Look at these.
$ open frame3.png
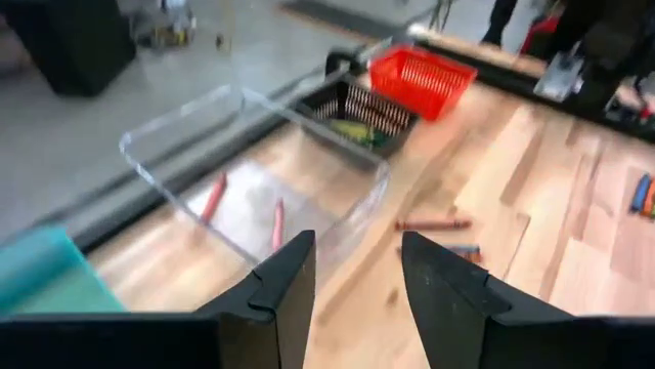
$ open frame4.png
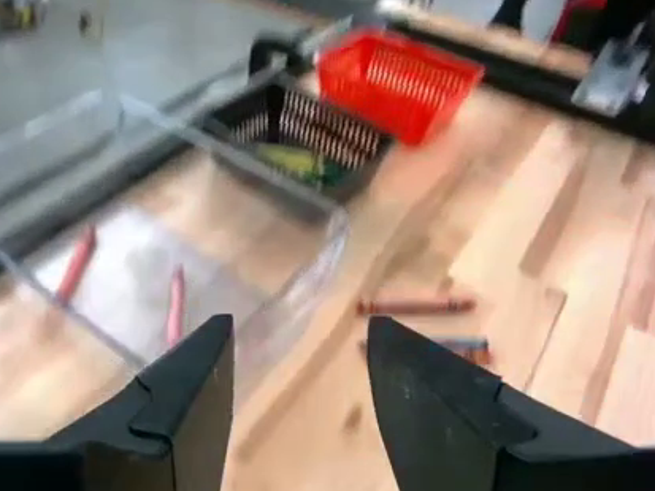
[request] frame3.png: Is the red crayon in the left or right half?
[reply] left
